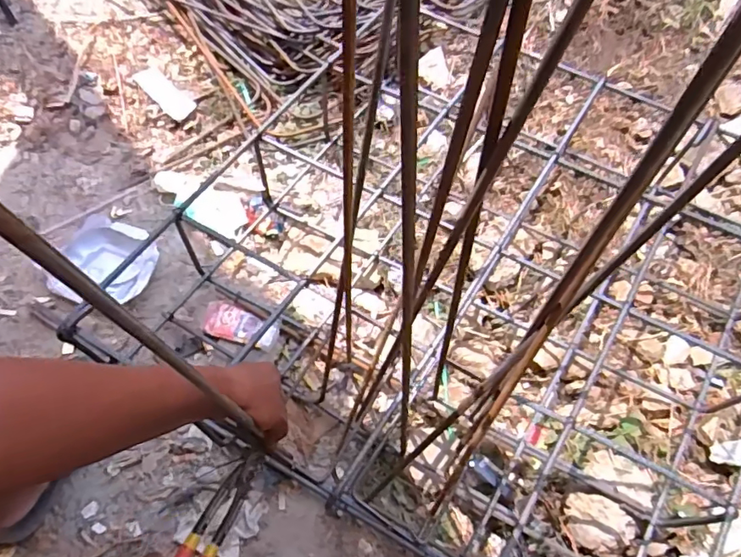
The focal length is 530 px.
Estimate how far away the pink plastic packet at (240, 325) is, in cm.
86.5
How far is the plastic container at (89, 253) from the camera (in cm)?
89.9
